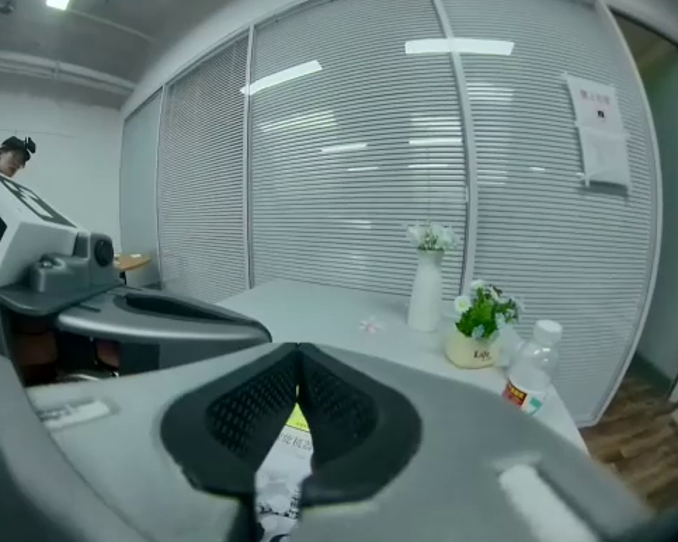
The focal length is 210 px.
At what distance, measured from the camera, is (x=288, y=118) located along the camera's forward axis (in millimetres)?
909

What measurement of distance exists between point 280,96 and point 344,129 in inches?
17.90

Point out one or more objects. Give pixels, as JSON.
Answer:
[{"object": "book", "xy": [282, 468]}]

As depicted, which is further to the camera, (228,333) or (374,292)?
(374,292)

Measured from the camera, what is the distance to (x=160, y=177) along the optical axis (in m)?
1.30

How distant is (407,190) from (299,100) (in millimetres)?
721

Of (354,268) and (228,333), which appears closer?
(228,333)

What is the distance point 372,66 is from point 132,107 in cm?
274.3

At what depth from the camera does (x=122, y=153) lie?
1.49 metres

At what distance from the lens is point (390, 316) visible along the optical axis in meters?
0.74

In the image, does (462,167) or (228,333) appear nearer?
(228,333)

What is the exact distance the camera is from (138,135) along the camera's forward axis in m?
1.33

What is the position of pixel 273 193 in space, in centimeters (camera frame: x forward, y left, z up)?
(103.5, 34.6, 41.3)

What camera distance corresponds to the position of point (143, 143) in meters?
1.31

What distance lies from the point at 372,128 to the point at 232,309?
0.95 m

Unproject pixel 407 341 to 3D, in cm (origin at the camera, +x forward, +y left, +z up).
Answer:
(58.5, -19.1, -19.6)

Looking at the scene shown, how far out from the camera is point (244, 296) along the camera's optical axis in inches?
32.75

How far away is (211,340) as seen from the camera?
8.8cm
